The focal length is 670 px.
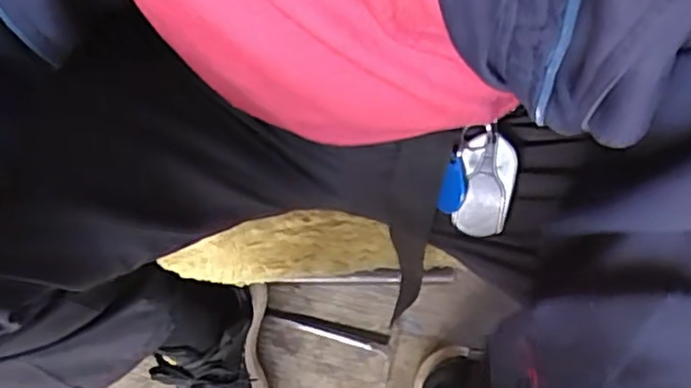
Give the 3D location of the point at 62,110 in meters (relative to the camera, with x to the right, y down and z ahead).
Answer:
(-0.162, -0.048, 0.386)

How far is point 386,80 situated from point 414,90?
0.058 ft

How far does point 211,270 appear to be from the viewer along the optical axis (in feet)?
1.848

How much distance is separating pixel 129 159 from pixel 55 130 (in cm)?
4.5

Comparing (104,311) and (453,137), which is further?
(104,311)

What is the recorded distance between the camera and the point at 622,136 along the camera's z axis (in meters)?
0.287

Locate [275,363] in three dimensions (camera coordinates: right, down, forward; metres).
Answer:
(-0.078, 0.189, 0.751)

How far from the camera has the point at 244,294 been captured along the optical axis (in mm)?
697

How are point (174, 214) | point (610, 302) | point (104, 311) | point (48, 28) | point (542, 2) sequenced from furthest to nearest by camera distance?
1. point (104, 311)
2. point (174, 214)
3. point (48, 28)
4. point (610, 302)
5. point (542, 2)

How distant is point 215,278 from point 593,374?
0.356 meters

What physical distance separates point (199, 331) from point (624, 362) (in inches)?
17.56

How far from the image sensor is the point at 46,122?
38.0 cm

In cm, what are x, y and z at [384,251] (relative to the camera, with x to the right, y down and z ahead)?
(3.1, 4.6, 54.1)

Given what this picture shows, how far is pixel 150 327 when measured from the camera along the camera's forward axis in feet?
1.937

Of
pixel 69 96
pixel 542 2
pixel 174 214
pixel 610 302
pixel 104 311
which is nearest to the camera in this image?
pixel 542 2

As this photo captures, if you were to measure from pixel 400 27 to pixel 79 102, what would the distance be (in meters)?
0.206

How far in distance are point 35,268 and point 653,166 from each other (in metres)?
0.341

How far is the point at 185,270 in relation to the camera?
1.847 ft

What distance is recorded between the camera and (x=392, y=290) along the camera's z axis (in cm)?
75.1

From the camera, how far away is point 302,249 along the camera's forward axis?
543 mm

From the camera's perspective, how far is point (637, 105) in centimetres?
26.6

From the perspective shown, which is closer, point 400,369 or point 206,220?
point 206,220

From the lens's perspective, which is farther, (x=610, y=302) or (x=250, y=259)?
(x=250, y=259)
